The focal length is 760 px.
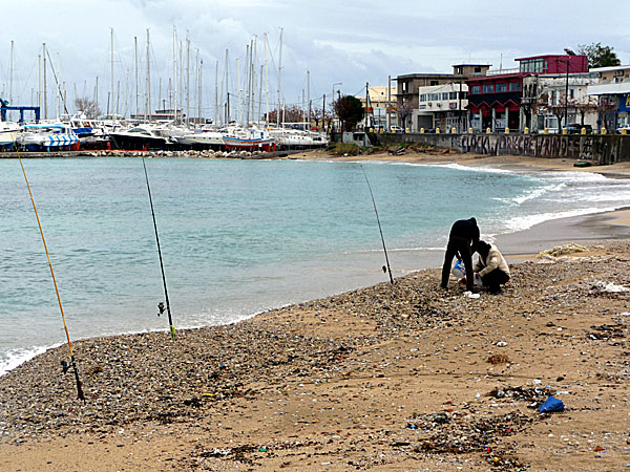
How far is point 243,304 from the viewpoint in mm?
14016

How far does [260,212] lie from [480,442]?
97.9 feet

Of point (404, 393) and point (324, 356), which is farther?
point (324, 356)

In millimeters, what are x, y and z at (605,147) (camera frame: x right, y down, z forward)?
(22462, -6865, 58562)

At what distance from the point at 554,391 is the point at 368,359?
263 centimetres

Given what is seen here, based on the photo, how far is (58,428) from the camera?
7168mm

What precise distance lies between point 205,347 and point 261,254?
447 inches

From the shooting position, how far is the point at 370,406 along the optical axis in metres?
7.09

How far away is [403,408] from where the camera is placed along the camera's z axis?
690 cm

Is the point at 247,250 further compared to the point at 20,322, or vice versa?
the point at 247,250

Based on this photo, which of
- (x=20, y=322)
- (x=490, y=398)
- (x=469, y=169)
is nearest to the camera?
(x=490, y=398)

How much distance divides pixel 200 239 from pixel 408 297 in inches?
554

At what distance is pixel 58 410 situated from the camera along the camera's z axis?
25.0 feet

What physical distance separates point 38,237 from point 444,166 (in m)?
53.4

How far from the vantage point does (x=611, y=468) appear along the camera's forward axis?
491cm

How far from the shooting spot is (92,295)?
612 inches

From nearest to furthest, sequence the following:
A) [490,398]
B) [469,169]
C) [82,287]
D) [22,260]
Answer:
[490,398]
[82,287]
[22,260]
[469,169]

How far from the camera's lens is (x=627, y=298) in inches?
417

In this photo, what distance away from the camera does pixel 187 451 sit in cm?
625

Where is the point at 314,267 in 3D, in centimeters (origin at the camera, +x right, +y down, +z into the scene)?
(-1, 77, 1819)

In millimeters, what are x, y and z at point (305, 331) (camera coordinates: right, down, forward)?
(-140, 1346, 10602)

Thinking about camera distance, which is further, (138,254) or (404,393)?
(138,254)

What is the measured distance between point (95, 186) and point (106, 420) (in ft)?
164
